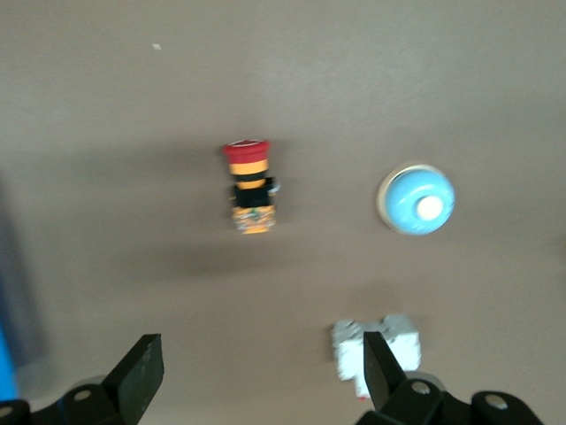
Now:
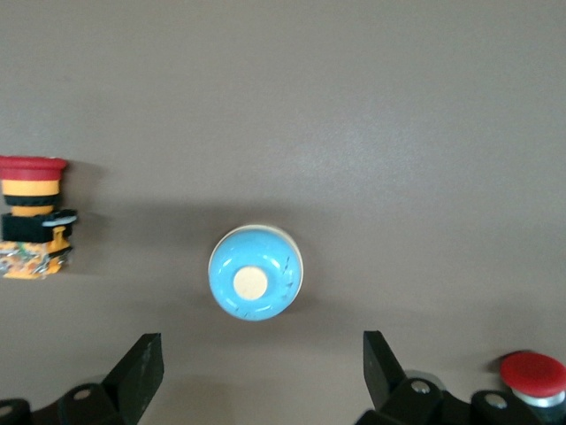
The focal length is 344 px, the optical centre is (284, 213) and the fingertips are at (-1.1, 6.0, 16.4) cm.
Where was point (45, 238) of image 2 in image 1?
[270, 202]
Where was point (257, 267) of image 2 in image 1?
[432, 195]
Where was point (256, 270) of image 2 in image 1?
[432, 198]
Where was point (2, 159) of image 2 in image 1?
[231, 149]
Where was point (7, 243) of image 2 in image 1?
[244, 209]
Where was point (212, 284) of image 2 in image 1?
[393, 214]
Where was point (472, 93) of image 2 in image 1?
out of view
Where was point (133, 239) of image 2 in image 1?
[319, 191]
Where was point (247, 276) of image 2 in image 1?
[426, 204]
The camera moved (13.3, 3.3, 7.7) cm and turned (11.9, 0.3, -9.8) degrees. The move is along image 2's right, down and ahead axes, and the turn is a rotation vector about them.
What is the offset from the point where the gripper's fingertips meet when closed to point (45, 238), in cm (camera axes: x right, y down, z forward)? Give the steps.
In image 1: (270, 202)
Lens distortion: small
Without the rotation = (270, 202) rotated by (-11.9, -0.3, 9.8) degrees = (264, 271)
Disparity in x = 264 - 45 = 219 px
Pixels from centre = 264 - 284 = -20 px
Depth = (focal length * move right - pixels from centre * move ahead) / disparity = (344 * 13.3 - (-20) * 7.7) / 219 = (4575.2 - (-154)) / 219 = 4729.2 / 219 = 21.6 cm
Right of the camera: about -15.3 cm
Down from the camera: about 1.6 cm
Offset = (right, down, depth) - fingertips = (-15.3, 1.6, 21.6) - (-1.1, 6.0, 16.4) = (-14.2, -4.4, 5.2) cm
Between the fingers? no
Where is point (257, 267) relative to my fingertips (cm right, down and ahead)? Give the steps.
In image 1: (432, 195)
Lens distortion: small
Without the rotation = (432, 195) rotated by (-11.9, -0.3, 9.8) degrees = (427, 292)
Disparity in x = 427 - 257 = 170 px
Pixels from centre = 427 - 284 = 143 px
Depth = (focal length * move right - pixels from centre * move ahead) / disparity = (344 * 13.3 - 143 * 7.7) / 170 = (4575.2 - 1101.1) / 170 = 3474.1 / 170 = 20.4 cm
Right of the camera = (x - centre x) * depth / focal length = (257 - 284) * 20.4 / 344 = -1.6 cm
Down from the camera = (y - centre y) * depth / focal length = (267 - 213) * 20.4 / 344 = 3.2 cm
Offset = (right, down, depth) - fingertips = (-1.6, 3.2, 20.4) - (-1.1, 6.0, 16.4) = (-0.5, -2.8, 4.0) cm
Between the fingers? no
